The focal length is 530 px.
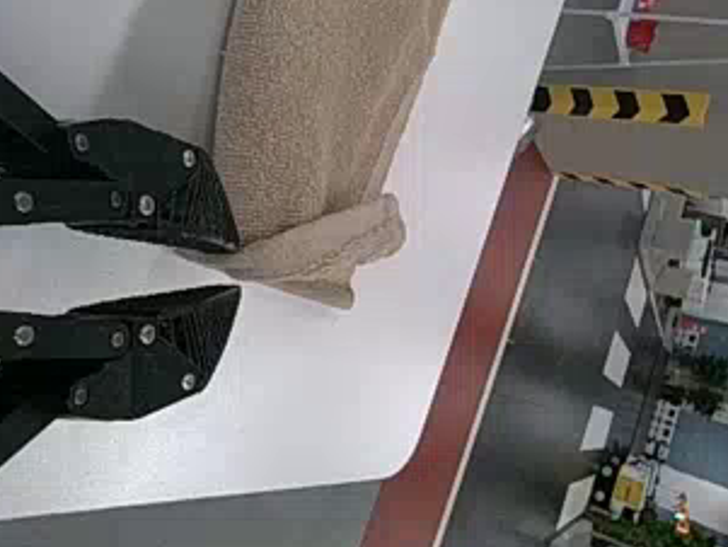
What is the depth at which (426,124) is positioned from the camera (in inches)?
16.01

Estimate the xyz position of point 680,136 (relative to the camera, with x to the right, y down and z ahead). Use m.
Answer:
(1.346, -0.582, 2.092)

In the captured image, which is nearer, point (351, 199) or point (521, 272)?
point (351, 199)

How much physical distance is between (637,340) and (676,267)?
1.373m

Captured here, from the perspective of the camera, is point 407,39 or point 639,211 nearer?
point 407,39

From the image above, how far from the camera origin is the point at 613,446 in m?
8.473

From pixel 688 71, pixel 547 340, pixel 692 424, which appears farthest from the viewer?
pixel 692 424

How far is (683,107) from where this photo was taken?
1.928 metres

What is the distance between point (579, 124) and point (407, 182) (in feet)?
7.404

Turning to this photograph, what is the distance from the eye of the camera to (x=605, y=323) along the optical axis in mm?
5606

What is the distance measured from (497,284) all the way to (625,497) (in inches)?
253.47

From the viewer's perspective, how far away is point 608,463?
802.3 cm

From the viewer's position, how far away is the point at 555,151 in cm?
268.6

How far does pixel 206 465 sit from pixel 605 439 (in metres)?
8.533

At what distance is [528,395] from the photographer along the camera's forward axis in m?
3.740

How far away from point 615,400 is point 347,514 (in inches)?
266.47

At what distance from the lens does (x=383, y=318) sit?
1.370 ft

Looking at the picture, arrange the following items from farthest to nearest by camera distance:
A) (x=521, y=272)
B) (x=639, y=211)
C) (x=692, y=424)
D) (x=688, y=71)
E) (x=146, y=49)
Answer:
(x=692, y=424) → (x=639, y=211) → (x=521, y=272) → (x=688, y=71) → (x=146, y=49)

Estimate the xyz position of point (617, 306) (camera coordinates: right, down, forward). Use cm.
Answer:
(305.2, 39.4, 603.5)

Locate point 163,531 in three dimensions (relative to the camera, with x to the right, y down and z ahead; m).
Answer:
(-0.489, 0.634, 1.346)

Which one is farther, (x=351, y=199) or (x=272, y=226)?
(x=351, y=199)

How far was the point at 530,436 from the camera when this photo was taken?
409.4 cm

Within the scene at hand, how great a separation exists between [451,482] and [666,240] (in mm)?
4800
